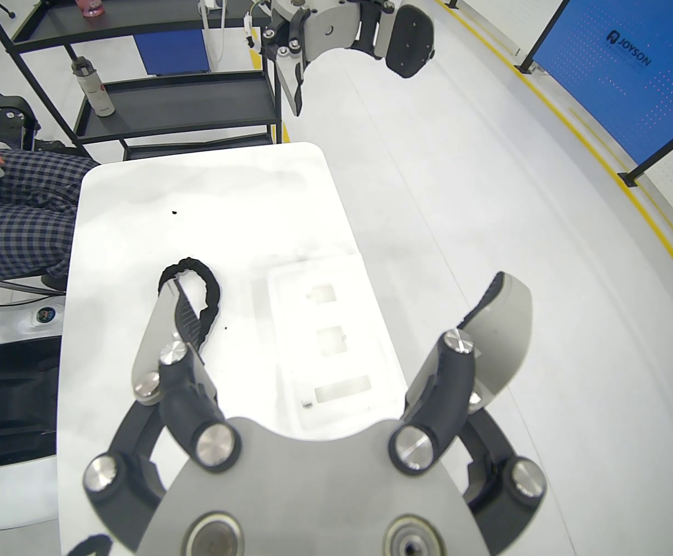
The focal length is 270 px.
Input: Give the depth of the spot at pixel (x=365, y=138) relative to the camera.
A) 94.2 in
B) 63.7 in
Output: B) 63.7 in
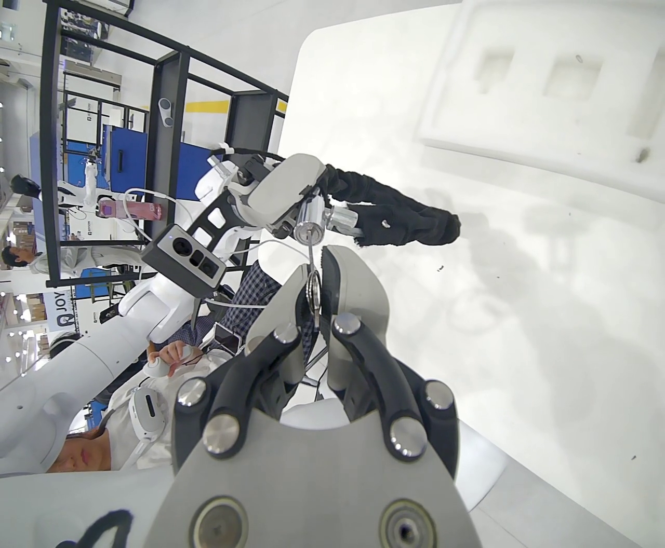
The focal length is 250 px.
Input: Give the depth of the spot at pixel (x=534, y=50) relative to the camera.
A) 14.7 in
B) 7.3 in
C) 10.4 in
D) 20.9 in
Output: C) 10.4 in
